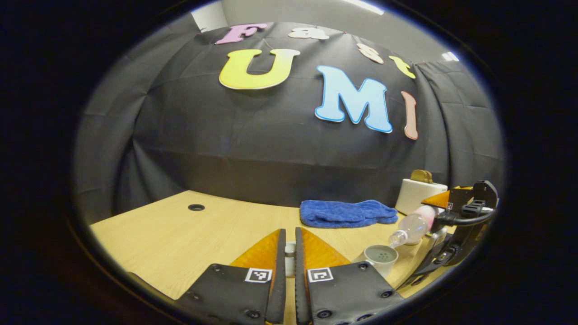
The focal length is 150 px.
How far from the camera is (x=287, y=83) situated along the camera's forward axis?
0.51 meters

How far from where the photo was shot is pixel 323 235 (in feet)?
1.11

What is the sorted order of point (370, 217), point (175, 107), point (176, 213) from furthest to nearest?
1. point (175, 107)
2. point (370, 217)
3. point (176, 213)

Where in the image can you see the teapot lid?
(290, 264)

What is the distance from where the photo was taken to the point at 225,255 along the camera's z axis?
0.672ft

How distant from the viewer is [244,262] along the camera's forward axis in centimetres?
7.2

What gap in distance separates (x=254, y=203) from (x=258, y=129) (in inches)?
12.75

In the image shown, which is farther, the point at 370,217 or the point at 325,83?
the point at 325,83

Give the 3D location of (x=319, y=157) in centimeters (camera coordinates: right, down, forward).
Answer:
(12.0, -4.0, 53.5)

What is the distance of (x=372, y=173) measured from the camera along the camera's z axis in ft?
1.81

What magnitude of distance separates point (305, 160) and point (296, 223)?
0.26m

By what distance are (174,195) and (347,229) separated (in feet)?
2.11

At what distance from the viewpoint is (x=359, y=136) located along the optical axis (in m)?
0.54

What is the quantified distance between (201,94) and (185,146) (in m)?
0.27

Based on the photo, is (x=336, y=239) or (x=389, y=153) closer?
(x=336, y=239)

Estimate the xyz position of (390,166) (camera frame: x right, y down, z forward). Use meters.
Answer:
(0.478, -0.001, 0.550)

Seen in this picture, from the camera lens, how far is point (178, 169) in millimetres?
498

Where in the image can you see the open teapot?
[381,258]

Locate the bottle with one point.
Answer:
[411,227]

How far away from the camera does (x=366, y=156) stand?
0.54 metres
